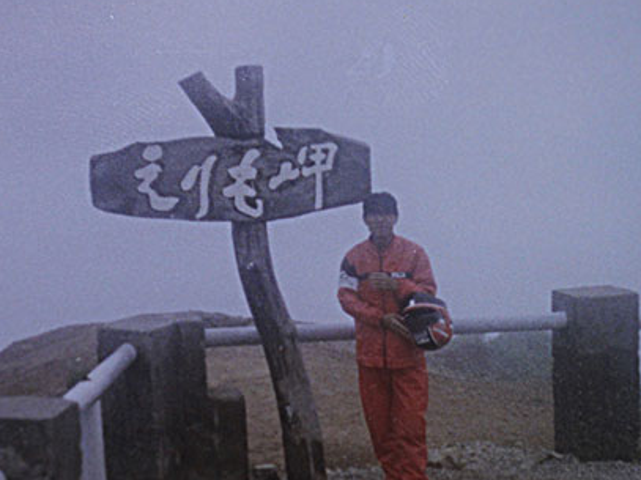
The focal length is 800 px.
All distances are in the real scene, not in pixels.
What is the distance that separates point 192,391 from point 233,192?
3.60 ft

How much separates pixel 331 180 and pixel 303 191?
6.6 inches

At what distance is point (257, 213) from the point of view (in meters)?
4.06

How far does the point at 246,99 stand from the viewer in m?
4.10

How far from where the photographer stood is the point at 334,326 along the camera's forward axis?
15.2 ft

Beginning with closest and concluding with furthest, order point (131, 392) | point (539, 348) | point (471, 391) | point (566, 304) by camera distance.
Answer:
point (131, 392) → point (566, 304) → point (471, 391) → point (539, 348)

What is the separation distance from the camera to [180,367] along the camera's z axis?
4.20 m

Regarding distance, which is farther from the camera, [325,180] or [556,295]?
[556,295]

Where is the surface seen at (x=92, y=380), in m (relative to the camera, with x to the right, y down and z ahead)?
(-0.87, 0.53, 3.00)

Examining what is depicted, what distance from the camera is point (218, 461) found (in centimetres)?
424

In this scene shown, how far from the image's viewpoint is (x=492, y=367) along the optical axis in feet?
29.5

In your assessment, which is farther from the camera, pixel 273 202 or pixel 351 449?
pixel 351 449

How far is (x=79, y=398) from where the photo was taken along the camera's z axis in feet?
8.67

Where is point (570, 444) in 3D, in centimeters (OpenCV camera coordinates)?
(153, 125, 492)

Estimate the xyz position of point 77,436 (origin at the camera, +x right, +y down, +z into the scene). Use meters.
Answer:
(-0.79, 0.64, 2.56)

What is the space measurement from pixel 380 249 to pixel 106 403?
1.61 m

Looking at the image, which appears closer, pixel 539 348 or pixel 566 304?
pixel 566 304

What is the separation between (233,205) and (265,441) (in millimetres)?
2122

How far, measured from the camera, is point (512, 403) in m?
7.13

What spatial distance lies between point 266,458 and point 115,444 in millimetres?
1421

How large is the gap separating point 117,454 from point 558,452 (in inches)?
108

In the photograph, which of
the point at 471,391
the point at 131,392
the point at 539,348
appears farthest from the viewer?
the point at 539,348

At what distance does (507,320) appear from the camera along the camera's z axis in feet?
15.7
